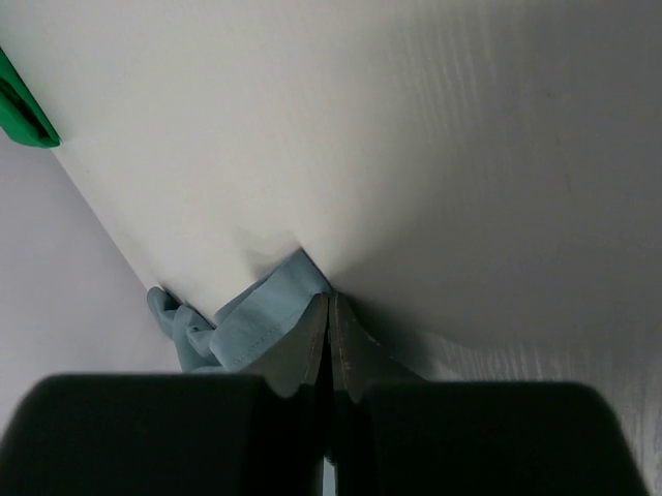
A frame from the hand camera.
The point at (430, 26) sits 6.7 cm from the camera.
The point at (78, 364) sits 80.0 cm from the camera.
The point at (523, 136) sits 6.6 cm from the camera.
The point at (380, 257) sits 11.8 cm from the camera.
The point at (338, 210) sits 12.0 cm from the camera.
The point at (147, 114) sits 20.2 cm from the camera.
